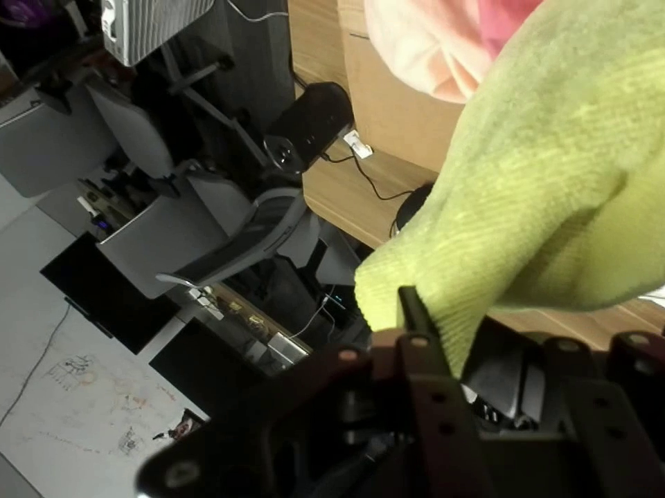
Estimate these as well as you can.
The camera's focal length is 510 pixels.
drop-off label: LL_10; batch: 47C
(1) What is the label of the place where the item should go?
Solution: LL_10
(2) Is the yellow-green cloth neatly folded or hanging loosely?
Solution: The yellow-green cloth is hanging loosely and bunched up.
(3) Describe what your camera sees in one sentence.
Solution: A dark gripper holds a yellow-green cloth over a wooden table with pink and peach fabric on it, while grey office chairs, dark screens and a whiteboard appear in the tilted background.
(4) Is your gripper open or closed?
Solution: Closed on a cloth
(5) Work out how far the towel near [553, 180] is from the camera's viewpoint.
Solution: The depth is 0.13 meters.
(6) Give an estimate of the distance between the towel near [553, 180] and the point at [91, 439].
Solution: ~3.49 meters
